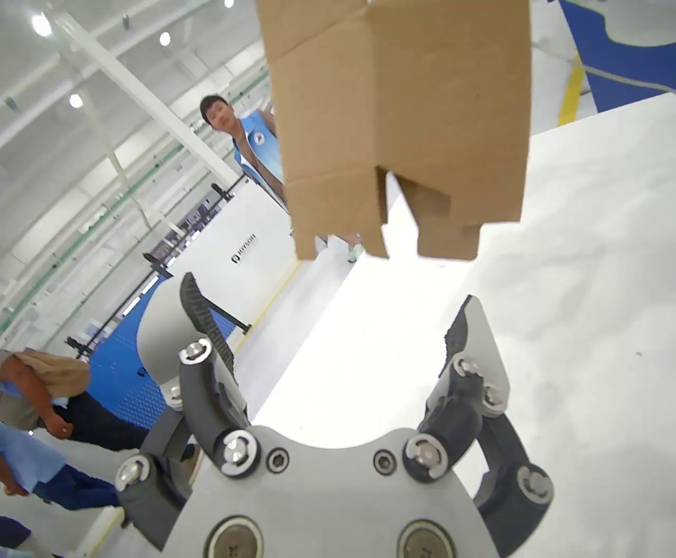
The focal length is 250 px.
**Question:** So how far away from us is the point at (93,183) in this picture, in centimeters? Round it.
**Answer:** About 366 centimetres from the camera.

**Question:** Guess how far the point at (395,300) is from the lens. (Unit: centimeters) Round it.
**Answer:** Approximately 41 centimetres.

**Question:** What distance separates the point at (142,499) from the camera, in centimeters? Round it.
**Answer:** It's roughly 6 centimetres from the lens.

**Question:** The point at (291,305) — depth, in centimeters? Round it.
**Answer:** About 243 centimetres from the camera.

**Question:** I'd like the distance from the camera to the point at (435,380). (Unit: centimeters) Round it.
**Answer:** 28 centimetres, roughly.

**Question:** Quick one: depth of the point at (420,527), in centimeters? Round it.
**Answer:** Its depth is about 5 centimetres.

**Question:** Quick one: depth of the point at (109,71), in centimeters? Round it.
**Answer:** Approximately 231 centimetres.

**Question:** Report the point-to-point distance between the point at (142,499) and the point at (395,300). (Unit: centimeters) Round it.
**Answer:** Close to 39 centimetres.

